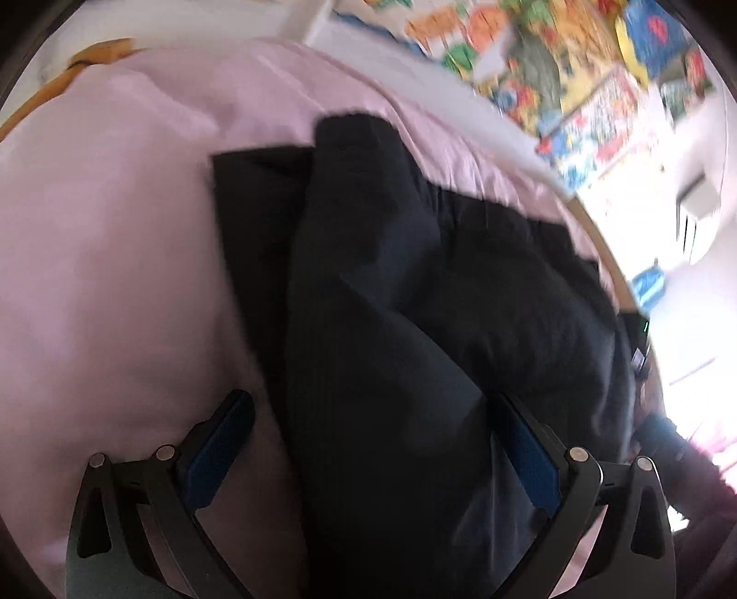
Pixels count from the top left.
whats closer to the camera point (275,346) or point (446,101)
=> Point (275,346)
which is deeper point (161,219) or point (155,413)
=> Point (161,219)
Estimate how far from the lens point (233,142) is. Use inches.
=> 5.9 inches
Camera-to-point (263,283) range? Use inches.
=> 4.3 inches
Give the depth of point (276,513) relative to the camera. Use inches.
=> 3.1 inches
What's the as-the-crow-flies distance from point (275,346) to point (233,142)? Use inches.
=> 5.8 inches
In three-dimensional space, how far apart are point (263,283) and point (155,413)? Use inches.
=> 2.6 inches
